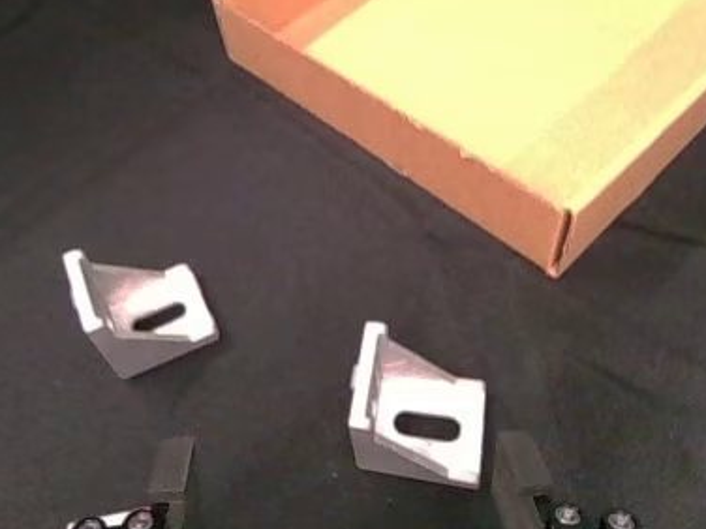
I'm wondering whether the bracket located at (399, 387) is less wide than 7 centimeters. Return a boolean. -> True
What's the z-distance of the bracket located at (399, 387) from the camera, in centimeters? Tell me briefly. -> It's about 24.9 centimeters away.
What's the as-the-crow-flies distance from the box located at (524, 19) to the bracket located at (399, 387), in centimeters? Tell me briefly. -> Somewhere around 21.1 centimeters.
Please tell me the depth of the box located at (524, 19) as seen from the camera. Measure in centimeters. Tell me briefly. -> 36.9 centimeters or so.
